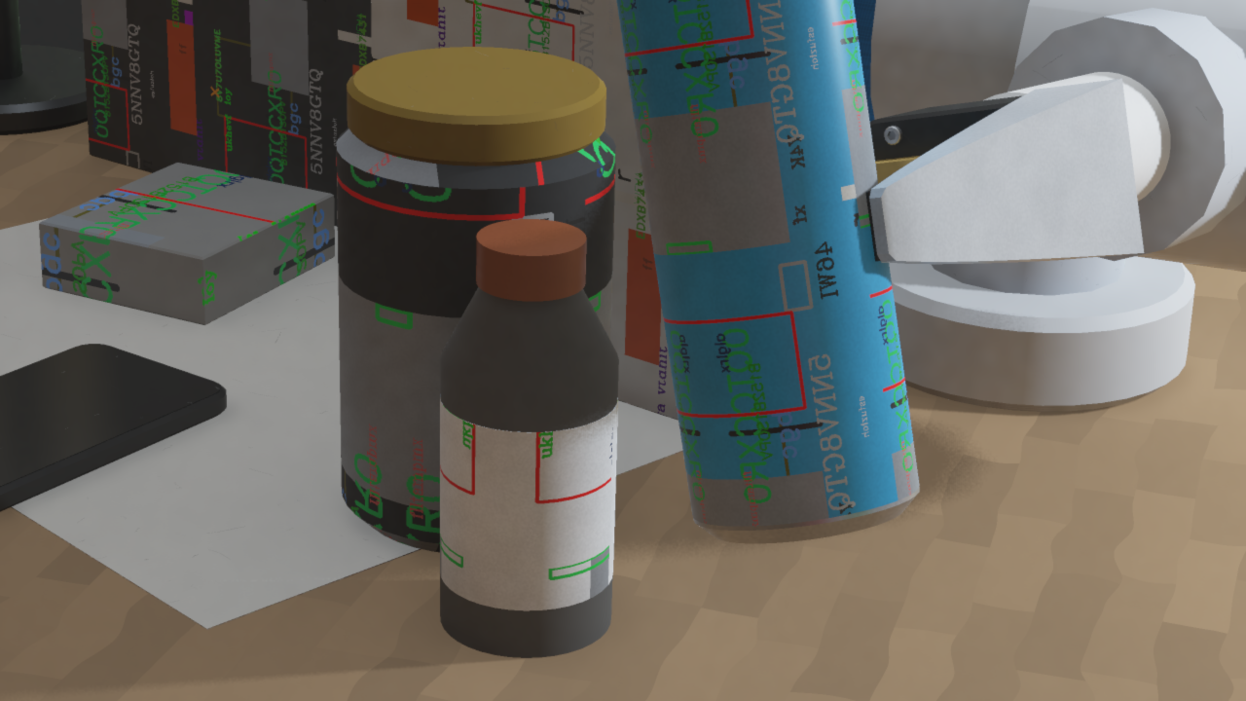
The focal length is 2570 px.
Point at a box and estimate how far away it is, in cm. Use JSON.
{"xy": [187, 242], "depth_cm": 95.0}
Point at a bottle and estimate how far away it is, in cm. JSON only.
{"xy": [528, 450], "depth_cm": 69.8}
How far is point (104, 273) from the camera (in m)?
0.96
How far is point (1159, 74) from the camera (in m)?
0.75
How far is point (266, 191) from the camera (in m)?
1.01
